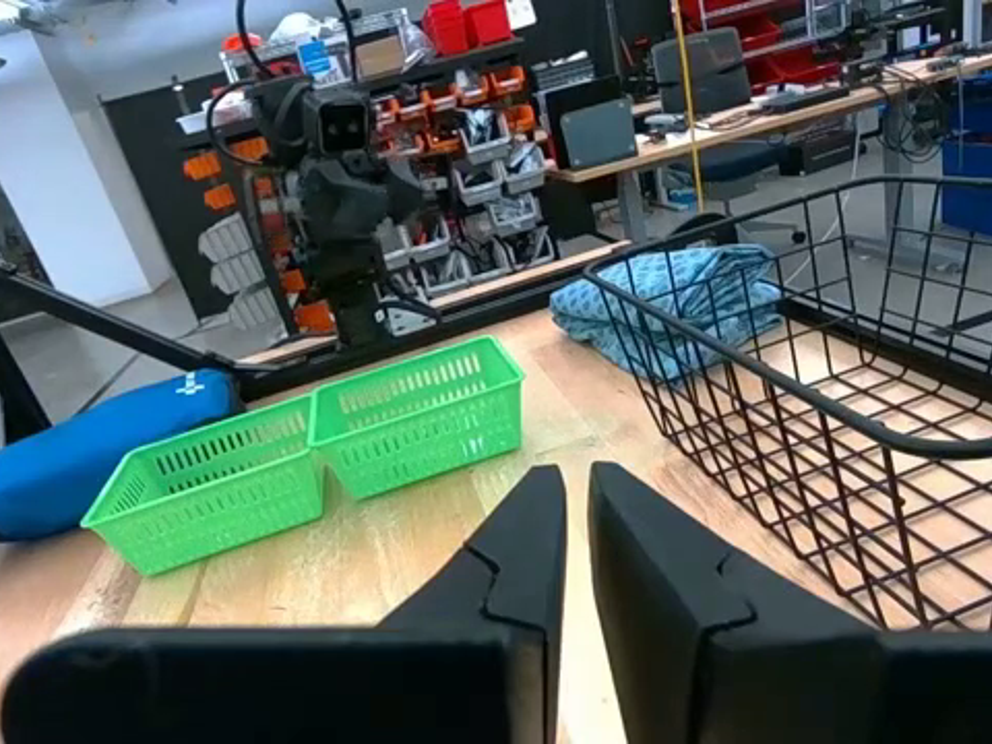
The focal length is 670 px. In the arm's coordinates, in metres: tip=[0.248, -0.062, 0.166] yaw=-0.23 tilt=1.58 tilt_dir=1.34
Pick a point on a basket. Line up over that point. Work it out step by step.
Basket: at (209, 488)
Where the gripper would land: below the image
Gap right in the image: about -0.232 m
Gap up in the image: about 0.276 m
Image right, in the arm's axes = (cos(yaw), sin(yaw)) = (cos(-0.23), sin(-0.23)) = (0.974, -0.228)
Image up, in the arm's axes = (-sin(yaw), cos(yaw)) = (0.228, 0.974)
Move = gap right * image right + gap up * image up = -0.232 * (0.974, -0.228) + 0.276 * (0.228, 0.974) = (-0.163, 0.322) m
New position = tip + move = (0.248, -0.062) + (-0.163, 0.322) = (0.085, 0.260) m
Distance to move = sqrt((-0.163)^2 + 0.322^2) = 0.361 m
Lined up already (within 0.02 m)? 0.361 >= 0.02, so no
